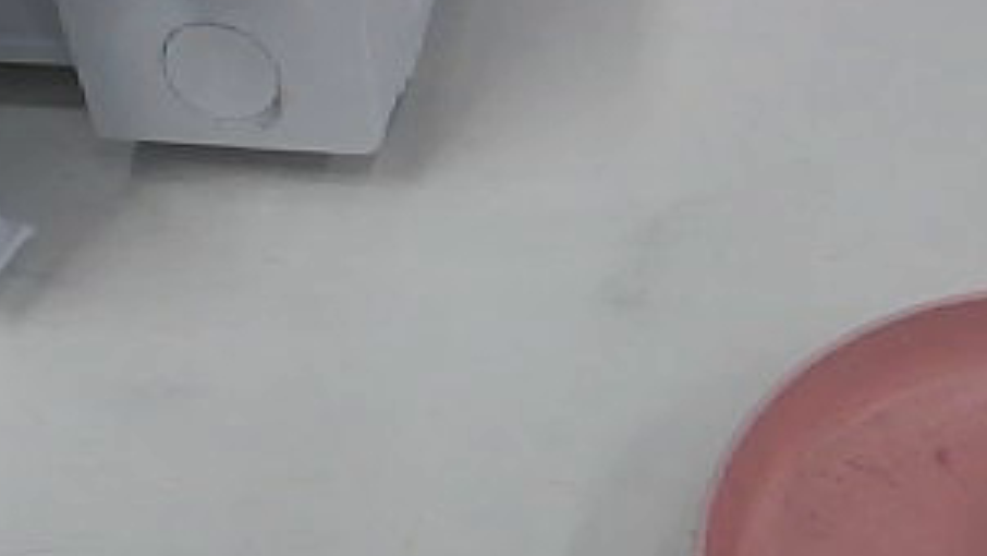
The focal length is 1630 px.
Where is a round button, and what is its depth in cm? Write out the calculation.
Position in the image: (217, 67)
Edges: (165, 71), (276, 71)
Span in pixels = 276 - 165 = 111 px
Physical span ≈ 3.5 cm
Distance = focal length · physical span / span in pixels = 1630 · 3.5 / 111 = 51.4 cm
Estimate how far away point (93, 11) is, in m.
0.488
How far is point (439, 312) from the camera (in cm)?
49.6
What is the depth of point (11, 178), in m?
0.537
